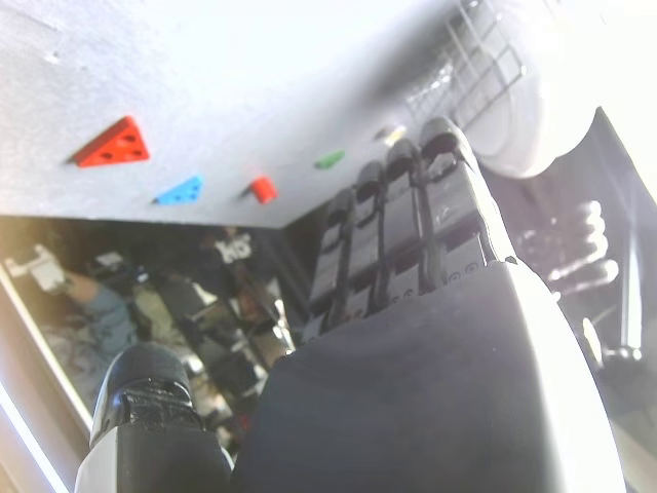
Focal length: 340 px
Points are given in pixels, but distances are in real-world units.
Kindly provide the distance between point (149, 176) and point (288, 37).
About 0.178 m apart.
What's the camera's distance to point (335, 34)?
I'd say 0.273 m.
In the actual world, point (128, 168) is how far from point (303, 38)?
Approximately 0.179 m.
